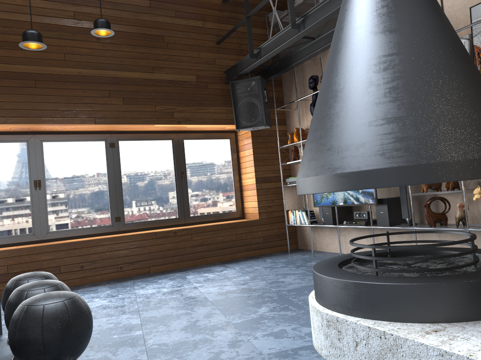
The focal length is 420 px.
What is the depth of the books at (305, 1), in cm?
567.5
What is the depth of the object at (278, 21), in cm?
618.1
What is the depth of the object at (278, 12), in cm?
619.7
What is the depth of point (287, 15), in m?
5.939
